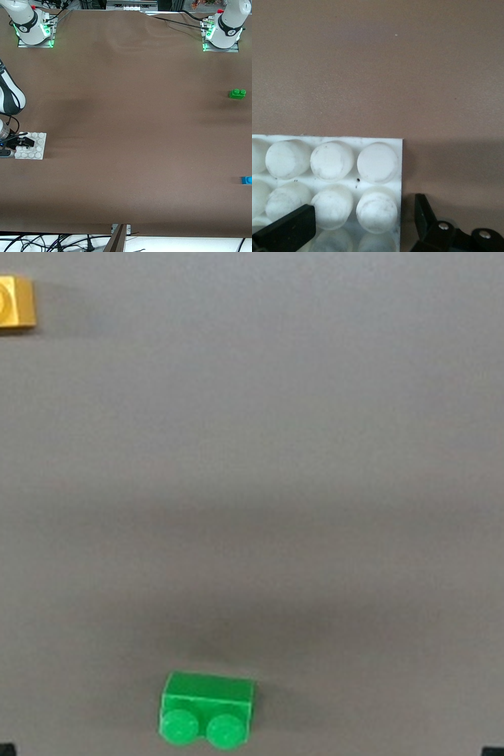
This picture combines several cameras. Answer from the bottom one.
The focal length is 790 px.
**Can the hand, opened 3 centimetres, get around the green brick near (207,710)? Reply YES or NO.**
NO

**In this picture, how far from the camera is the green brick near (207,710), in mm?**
552 millimetres.

